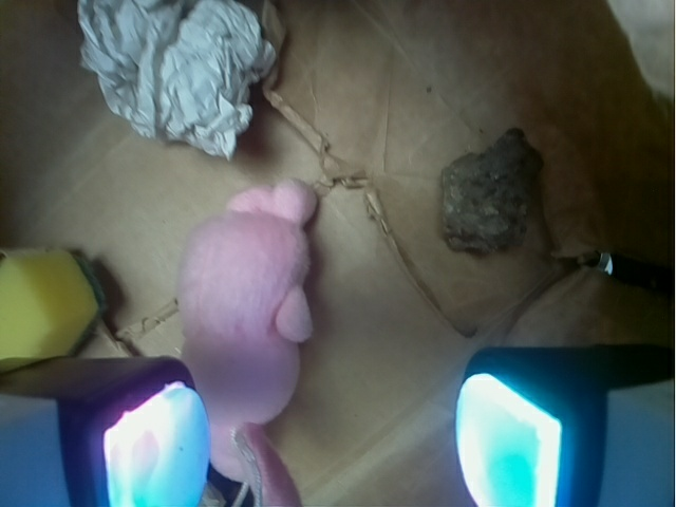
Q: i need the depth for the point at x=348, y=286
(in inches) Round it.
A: I'd estimate 5 inches.
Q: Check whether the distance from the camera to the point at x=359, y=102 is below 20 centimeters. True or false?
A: true
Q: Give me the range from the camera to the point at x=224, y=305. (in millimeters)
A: Looks like 95 millimeters.
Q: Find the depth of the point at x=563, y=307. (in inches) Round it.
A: 5 inches.
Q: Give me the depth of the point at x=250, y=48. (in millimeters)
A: The point at x=250, y=48 sits about 101 millimeters away.
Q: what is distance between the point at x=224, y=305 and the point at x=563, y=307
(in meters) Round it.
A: Roughly 0.12 meters in a straight line.
